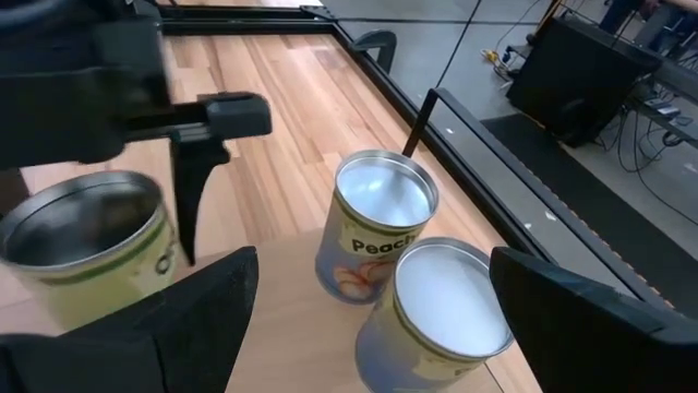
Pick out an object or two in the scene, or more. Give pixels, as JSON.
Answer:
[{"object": "can", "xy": [83, 246]}]

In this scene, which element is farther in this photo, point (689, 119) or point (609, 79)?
point (689, 119)

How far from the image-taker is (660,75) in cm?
205.2

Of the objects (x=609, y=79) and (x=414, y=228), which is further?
(x=609, y=79)

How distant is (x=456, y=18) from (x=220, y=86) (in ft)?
11.634

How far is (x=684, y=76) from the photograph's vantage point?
199.0 centimetres

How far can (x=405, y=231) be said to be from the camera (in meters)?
0.209

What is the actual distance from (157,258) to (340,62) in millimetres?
531

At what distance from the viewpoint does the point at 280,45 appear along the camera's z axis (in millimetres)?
625

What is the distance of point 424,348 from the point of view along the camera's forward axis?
0.548 ft

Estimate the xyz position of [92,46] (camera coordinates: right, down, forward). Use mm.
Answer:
(-92, -55, 127)

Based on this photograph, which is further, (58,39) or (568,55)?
(568,55)

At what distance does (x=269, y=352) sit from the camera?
23.6cm

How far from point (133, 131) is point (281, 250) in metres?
0.150

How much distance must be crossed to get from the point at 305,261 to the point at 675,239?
2.324 metres

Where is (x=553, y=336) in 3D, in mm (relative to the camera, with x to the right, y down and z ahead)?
(47, 31, 79)

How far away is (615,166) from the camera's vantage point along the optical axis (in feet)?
7.128

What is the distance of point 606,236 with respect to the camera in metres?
1.723
